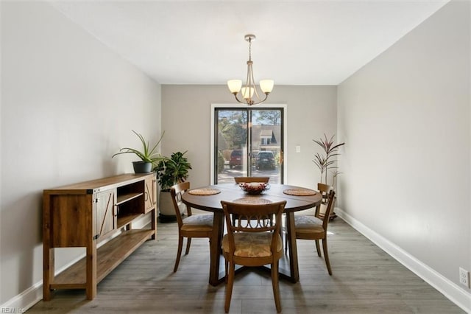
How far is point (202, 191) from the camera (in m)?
2.544
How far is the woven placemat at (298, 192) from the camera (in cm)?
250.4
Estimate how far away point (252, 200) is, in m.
2.106
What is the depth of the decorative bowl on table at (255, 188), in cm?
243.8
